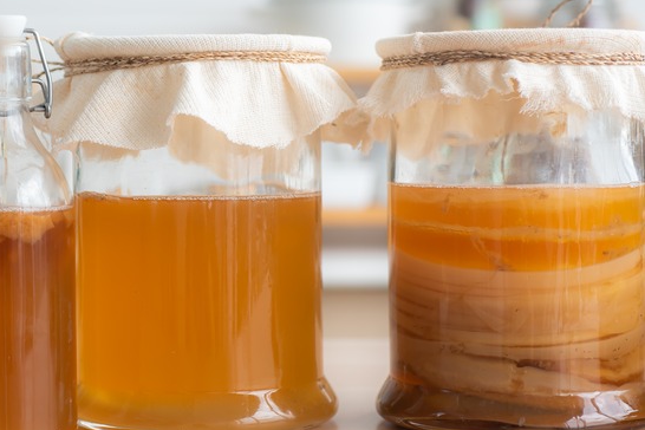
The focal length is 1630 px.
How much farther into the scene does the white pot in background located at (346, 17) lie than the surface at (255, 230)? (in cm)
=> 153.5cm
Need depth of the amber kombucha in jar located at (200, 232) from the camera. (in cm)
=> 92.4cm
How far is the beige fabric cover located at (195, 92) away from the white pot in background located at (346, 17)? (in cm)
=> 160.0cm
